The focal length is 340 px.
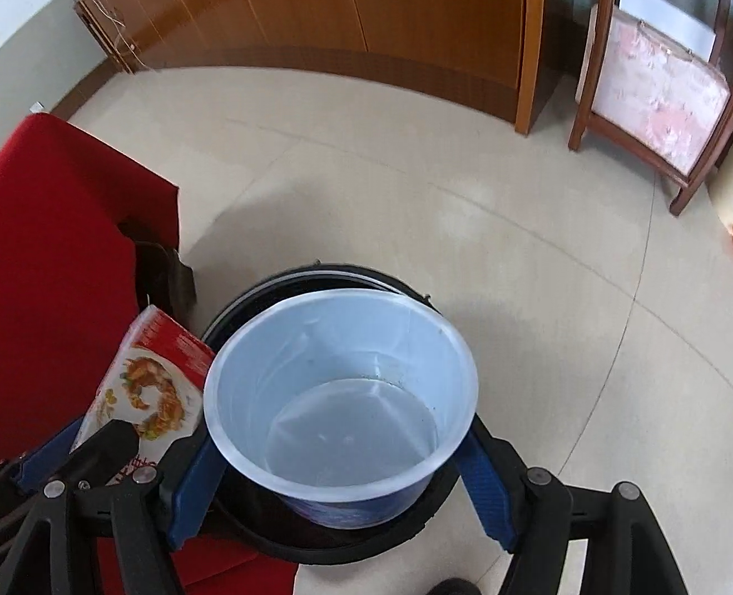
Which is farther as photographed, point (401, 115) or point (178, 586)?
point (401, 115)

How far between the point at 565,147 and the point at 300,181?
0.586 metres

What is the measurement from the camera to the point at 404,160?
651 millimetres

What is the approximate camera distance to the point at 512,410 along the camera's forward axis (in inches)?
17.02

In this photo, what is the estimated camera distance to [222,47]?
36.94 inches

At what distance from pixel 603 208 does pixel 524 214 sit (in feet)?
0.606

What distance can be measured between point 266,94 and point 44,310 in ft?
3.014

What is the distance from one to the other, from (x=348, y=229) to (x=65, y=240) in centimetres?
45.2

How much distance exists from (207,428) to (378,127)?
0.755m

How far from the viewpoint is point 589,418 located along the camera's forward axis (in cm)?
40.3

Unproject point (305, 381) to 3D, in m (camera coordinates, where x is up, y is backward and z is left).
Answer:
(-0.033, -0.131, 0.024)

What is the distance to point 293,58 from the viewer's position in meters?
0.850

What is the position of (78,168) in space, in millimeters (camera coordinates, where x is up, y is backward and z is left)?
(181, -310, 376)

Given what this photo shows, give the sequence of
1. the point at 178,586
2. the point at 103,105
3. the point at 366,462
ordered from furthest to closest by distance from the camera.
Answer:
the point at 103,105, the point at 366,462, the point at 178,586

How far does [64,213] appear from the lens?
0.868 feet

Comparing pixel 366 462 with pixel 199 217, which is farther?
pixel 199 217

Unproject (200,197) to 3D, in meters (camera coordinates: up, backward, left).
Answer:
(0.243, -0.720, 0.388)

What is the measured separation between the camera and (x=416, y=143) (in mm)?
668

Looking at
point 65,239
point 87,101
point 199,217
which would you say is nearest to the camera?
point 65,239

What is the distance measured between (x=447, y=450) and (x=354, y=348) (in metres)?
0.061

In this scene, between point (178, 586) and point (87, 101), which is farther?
point (87, 101)

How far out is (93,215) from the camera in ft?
1.062

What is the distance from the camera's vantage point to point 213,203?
2.294ft
